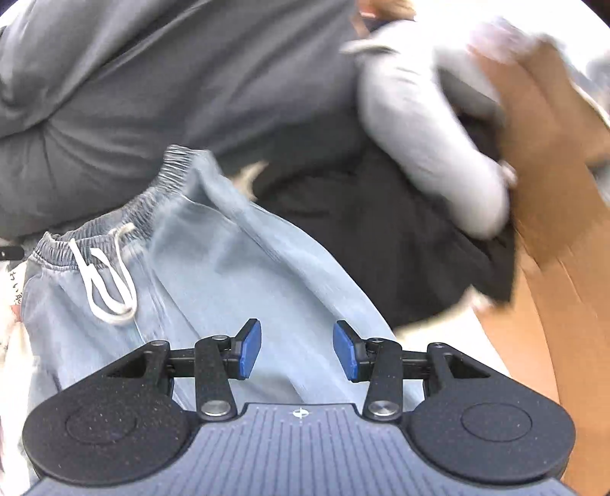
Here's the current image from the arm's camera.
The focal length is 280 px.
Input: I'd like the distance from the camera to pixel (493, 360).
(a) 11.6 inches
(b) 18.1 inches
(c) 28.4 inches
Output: (a)
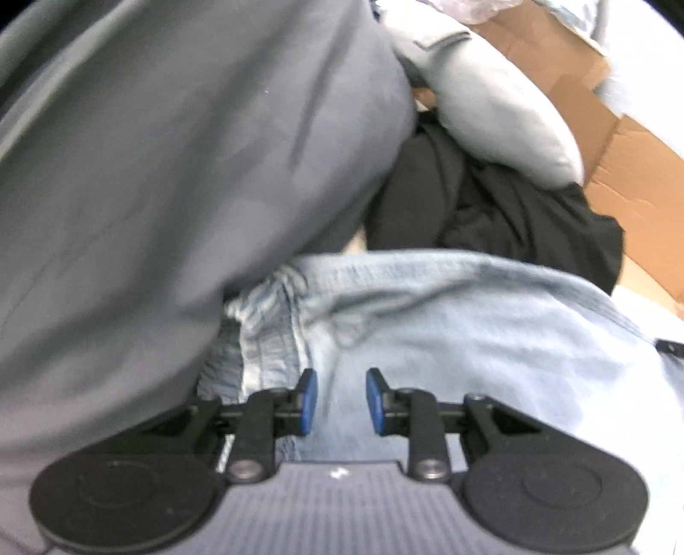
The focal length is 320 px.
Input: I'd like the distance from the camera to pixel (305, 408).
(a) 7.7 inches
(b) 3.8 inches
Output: (b)
